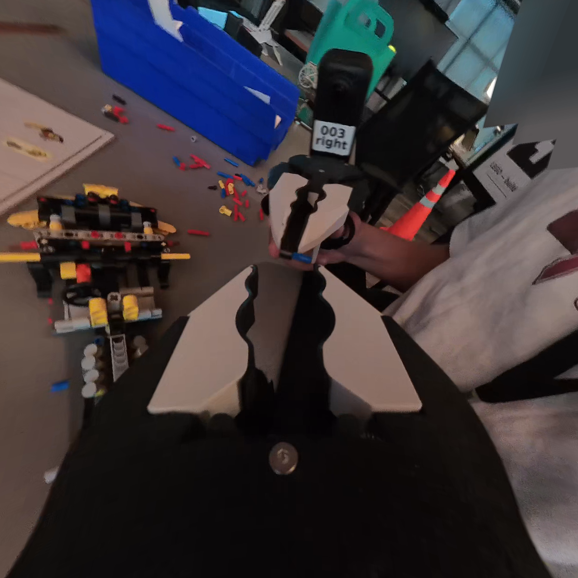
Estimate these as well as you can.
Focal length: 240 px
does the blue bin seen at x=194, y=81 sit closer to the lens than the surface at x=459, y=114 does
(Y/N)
Y.
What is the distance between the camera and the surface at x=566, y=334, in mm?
156 mm.
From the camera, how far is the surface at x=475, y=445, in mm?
56 mm.
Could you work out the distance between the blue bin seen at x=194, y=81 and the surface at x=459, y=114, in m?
1.076 m.
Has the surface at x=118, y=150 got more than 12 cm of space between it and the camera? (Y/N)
Y.
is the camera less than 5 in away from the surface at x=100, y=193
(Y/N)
N.
